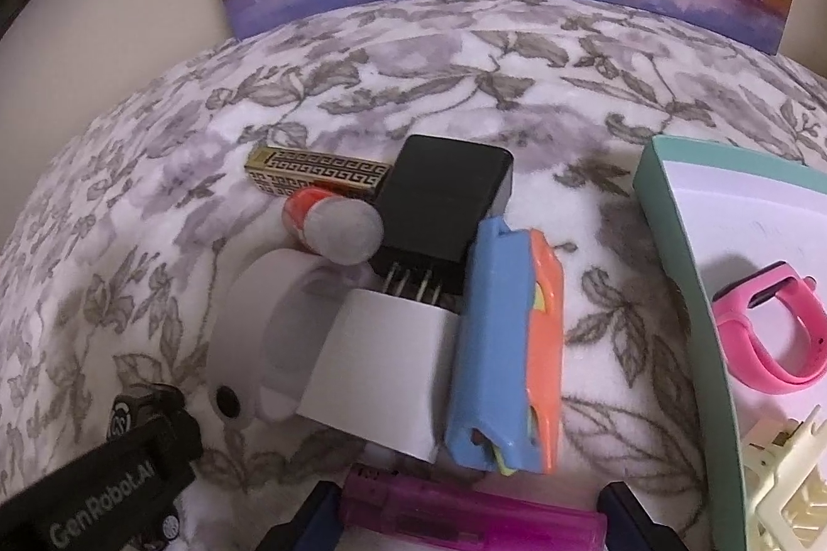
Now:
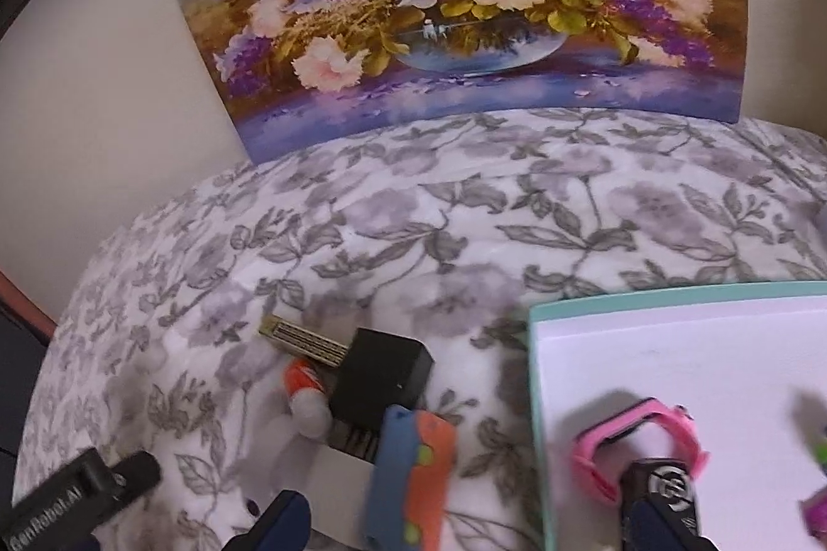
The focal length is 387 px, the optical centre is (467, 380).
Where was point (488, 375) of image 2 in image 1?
[585, 217]
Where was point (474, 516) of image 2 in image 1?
[591, 402]
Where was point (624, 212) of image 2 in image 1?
[695, 94]
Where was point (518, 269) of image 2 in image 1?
[599, 116]
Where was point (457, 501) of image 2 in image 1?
[567, 379]
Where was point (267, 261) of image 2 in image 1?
[257, 105]
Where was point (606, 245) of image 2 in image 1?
[686, 116]
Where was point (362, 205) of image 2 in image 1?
[390, 44]
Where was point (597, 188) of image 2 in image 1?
[663, 67]
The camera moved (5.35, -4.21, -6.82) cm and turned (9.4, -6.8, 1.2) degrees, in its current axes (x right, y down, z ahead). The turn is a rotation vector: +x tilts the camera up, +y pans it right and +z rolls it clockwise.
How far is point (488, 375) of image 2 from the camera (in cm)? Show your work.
In image 1: (585, 217)
Lens distortion: too large to triangulate
Depth by eye: about 21.5 cm
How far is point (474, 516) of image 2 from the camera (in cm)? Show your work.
In image 1: (591, 402)
Lens distortion: small
With the camera's turn undone = (591, 402) rotated by (-9.4, 6.8, -1.2) degrees = (649, 466)
Shift in x = 649 - 474 = 175 px
Pixels from centre = 649 - 467 = 182 px
Depth = (focal length * move right - pixels from centre * move ahead) / shift = (387 * 5.35 - 182 * (-6.82)) / 175 = (2070.45 - (-1241.24)) / 175 = 3311.69 / 175 = 18.9 cm
